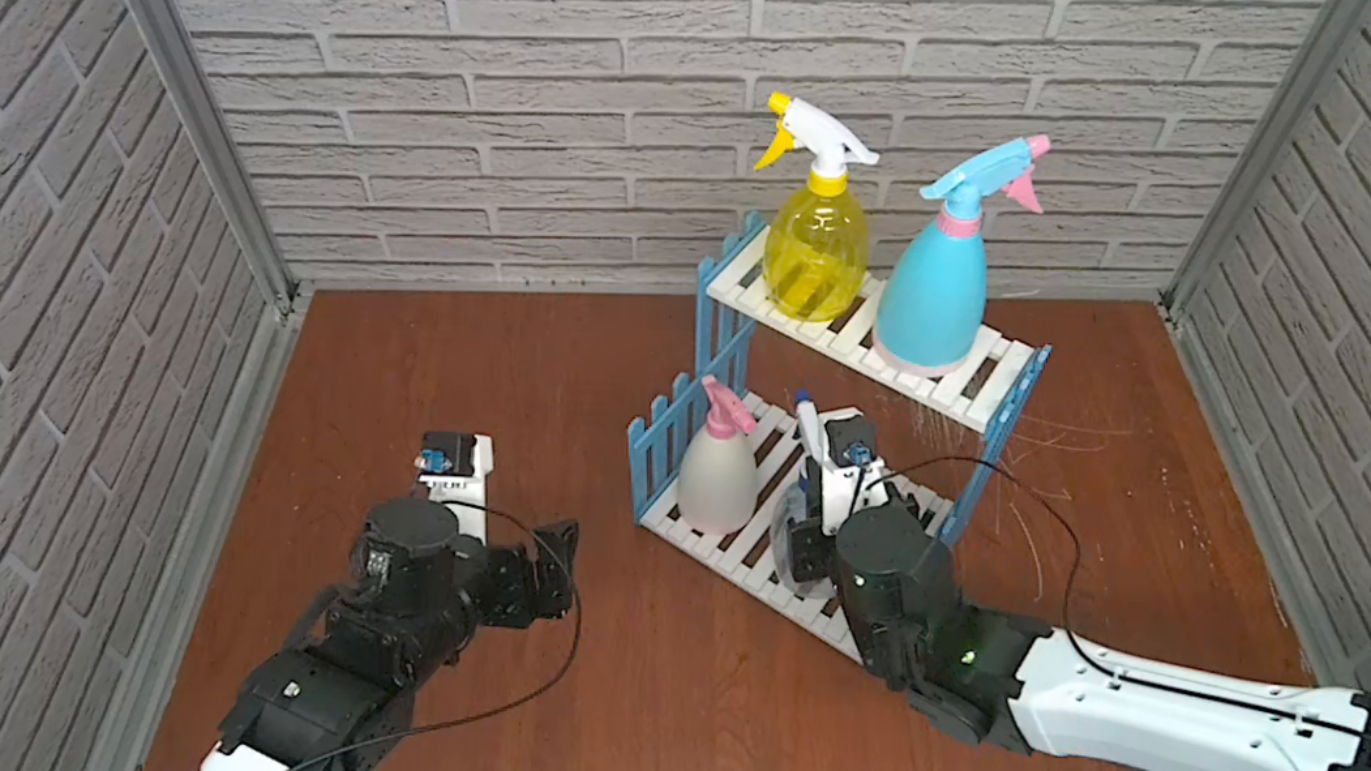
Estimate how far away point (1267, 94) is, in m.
1.04
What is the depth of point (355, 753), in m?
0.52
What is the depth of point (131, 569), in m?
0.95
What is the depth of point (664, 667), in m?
0.92
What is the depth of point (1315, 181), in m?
1.02
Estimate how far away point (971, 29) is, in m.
0.99
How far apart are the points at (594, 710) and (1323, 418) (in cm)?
81.1
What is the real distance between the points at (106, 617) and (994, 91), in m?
1.06
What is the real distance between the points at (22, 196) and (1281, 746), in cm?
95.9
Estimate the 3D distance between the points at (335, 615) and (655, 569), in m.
0.45
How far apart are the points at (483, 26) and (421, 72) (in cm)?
9.2
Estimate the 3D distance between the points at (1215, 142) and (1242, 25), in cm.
14.7
